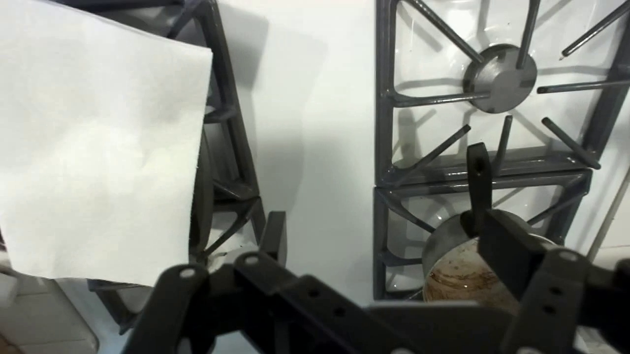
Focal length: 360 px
Q: Out of the spot at pixel (572,103) and the spot at pixel (2,71), which is closer in? Answer in a sentence.
A: Measured from the camera, the closer of the spot at pixel (572,103) and the spot at pixel (2,71) is the spot at pixel (2,71).
Q: Say how far the spot at pixel (572,103) is from the spot at pixel (549,315). Answer in a sentence.
A: The distance of the spot at pixel (572,103) from the spot at pixel (549,315) is about 40.1 cm.
Q: Compute the depth difference, the spot at pixel (392,257) minus the spot at pixel (305,70). Answer in a sentence.
A: The distance from the camera to the spot at pixel (392,257) minus the distance to the spot at pixel (305,70) comes out to 11.1 cm.
